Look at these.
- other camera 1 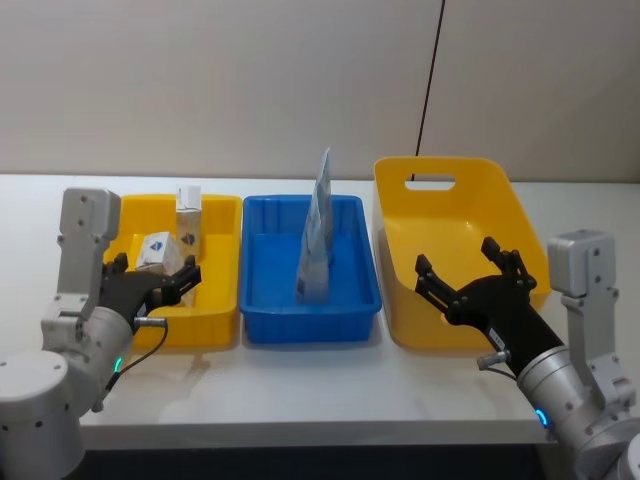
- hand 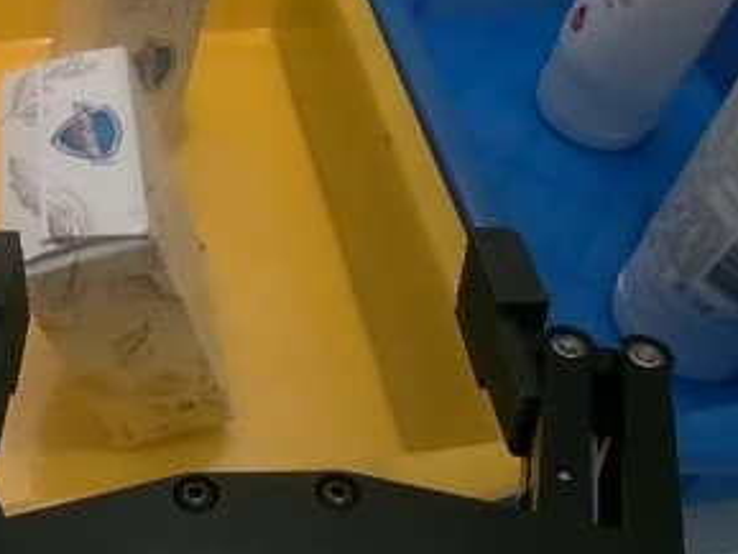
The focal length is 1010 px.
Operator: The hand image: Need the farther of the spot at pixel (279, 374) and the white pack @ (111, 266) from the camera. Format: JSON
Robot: {"value": "spot at pixel (279, 374)"}
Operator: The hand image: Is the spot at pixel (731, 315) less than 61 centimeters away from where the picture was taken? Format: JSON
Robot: {"value": true}
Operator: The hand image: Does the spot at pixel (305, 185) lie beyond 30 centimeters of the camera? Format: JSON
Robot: {"value": true}
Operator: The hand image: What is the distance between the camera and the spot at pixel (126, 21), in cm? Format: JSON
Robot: {"value_cm": 29}
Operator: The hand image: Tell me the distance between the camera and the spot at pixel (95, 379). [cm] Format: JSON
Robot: {"value_cm": 25}
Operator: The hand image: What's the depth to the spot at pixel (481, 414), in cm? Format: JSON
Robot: {"value_cm": 27}
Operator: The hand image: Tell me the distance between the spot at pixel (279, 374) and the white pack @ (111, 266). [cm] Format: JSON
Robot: {"value_cm": 11}
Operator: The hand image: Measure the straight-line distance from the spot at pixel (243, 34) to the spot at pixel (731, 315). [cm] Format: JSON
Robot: {"value_cm": 21}
